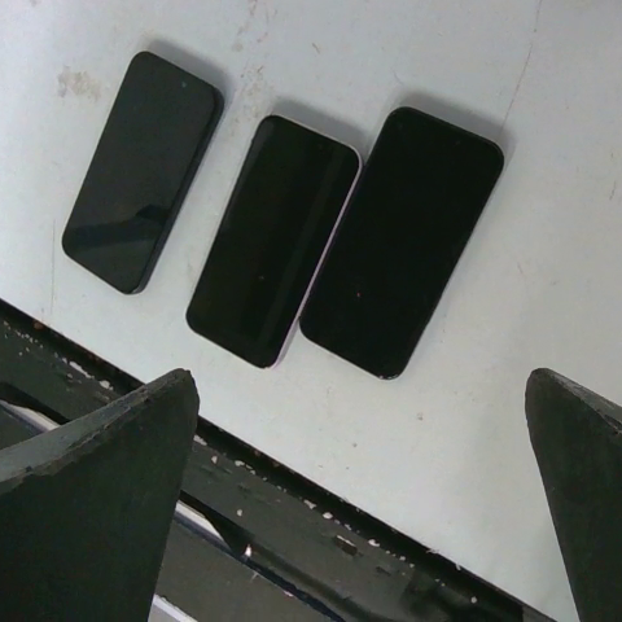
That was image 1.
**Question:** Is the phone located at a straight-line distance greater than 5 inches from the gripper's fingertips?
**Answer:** yep

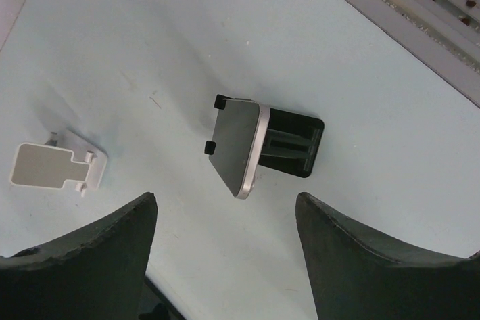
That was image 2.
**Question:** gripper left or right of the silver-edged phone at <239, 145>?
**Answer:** left

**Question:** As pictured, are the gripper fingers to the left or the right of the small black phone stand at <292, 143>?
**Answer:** left

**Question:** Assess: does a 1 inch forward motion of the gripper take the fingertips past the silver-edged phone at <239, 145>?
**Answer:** nope

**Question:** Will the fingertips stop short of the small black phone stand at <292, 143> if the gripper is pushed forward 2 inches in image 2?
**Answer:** yep

